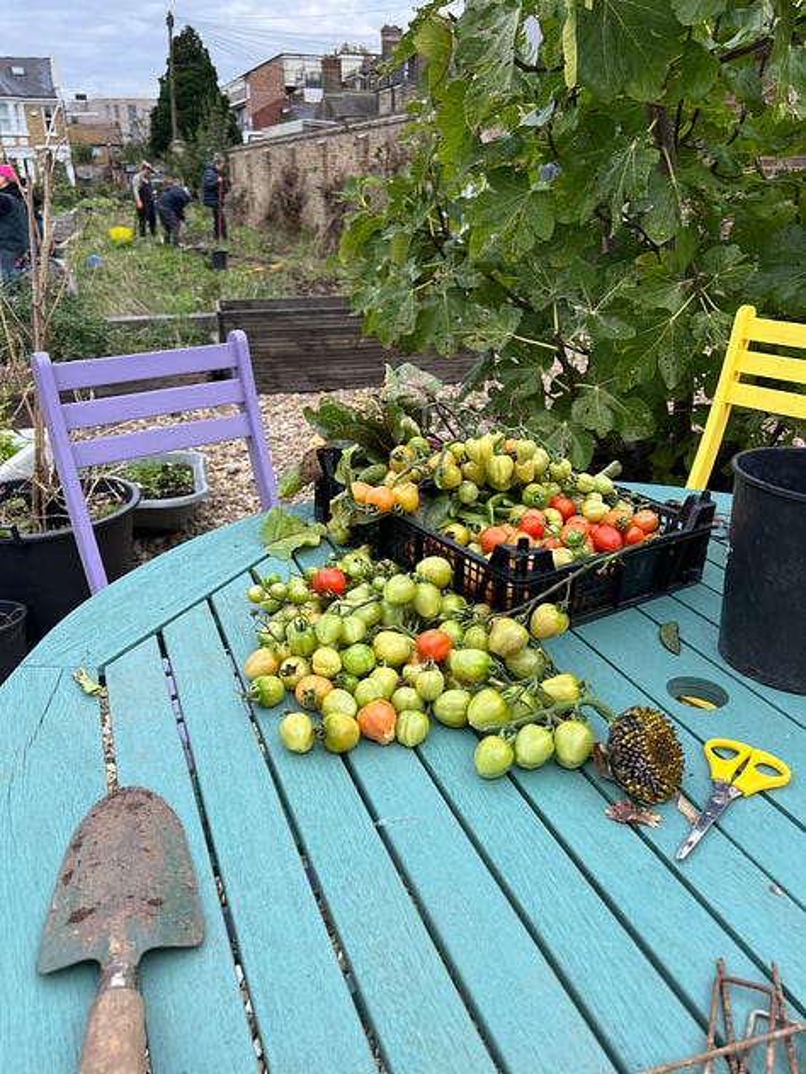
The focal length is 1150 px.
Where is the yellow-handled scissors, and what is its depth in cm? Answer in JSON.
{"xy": [733, 782], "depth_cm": 97.4}
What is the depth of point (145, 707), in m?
1.07
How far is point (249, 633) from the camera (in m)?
1.19
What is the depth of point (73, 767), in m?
0.98
